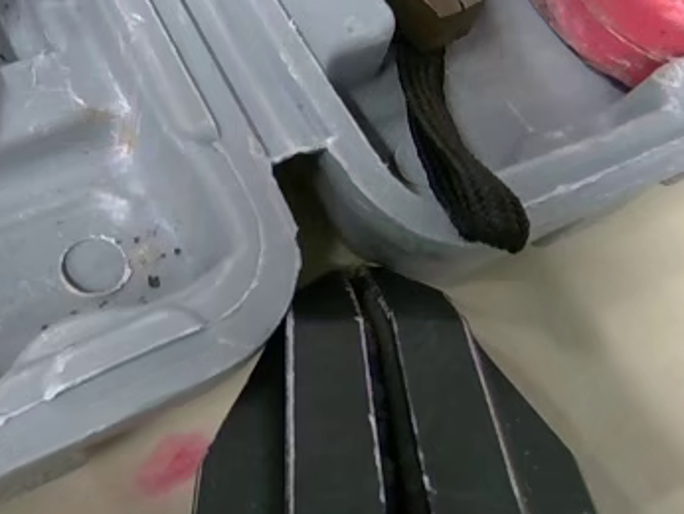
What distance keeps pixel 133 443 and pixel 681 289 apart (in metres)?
0.077

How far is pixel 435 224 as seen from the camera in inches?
3.33

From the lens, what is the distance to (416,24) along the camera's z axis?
10.5cm

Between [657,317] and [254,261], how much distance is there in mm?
61

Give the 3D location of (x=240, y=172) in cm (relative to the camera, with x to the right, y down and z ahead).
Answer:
(-1.1, -0.9, 8.4)

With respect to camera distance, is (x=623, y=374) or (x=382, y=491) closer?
(x=382, y=491)

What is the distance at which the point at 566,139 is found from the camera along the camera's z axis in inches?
4.32

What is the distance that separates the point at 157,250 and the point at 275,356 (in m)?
0.020

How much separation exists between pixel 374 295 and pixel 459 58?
4.4 cm

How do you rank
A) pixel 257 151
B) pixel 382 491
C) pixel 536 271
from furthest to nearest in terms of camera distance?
pixel 536 271 > pixel 257 151 > pixel 382 491

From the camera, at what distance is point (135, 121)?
8.9cm

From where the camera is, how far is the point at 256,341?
73 mm

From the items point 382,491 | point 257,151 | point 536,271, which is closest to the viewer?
point 382,491

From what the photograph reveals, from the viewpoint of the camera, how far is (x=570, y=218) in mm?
95

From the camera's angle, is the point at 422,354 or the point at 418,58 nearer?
the point at 422,354

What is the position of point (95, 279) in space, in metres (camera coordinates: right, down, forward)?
(-0.028, 0.003, 0.085)

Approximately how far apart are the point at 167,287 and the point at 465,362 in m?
0.034

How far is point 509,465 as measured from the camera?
6.4 cm

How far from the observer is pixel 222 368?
0.234 ft

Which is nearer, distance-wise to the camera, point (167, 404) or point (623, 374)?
point (167, 404)

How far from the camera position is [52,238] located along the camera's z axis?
0.281 feet

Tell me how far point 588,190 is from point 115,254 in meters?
0.057

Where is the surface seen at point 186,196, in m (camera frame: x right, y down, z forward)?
(-0.018, -0.007, 0.085)
